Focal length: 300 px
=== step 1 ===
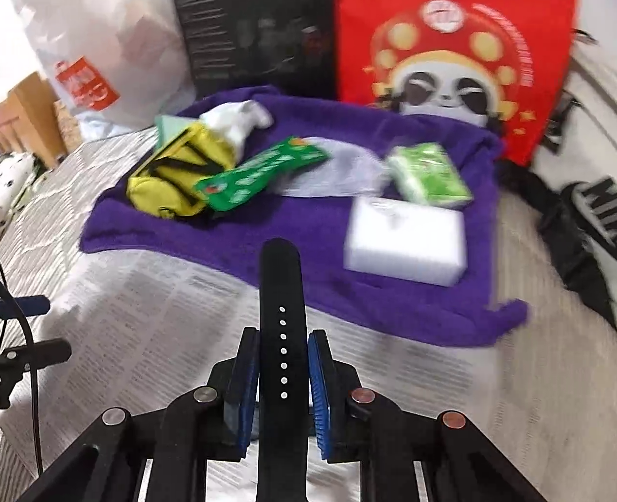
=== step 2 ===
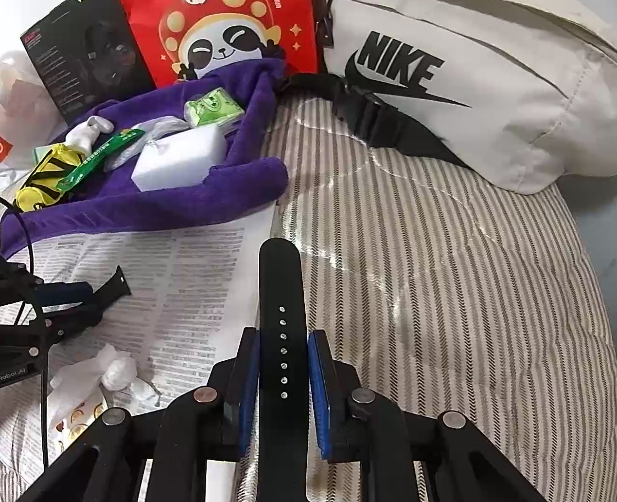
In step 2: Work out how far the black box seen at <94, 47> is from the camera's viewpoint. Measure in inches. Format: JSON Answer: {"result_in": 10.4}
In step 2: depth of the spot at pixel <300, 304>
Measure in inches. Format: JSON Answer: {"result_in": 5.0}
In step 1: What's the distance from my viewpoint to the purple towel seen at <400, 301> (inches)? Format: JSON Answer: {"result_in": 6.7}
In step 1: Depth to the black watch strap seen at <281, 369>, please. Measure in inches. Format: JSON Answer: {"result_in": 4.3}
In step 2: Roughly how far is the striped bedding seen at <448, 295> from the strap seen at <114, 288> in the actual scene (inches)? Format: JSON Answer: {"result_in": 9.6}
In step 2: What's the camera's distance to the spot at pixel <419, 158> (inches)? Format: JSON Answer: {"result_in": 10.0}
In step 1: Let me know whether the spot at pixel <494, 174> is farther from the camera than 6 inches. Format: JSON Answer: {"result": true}
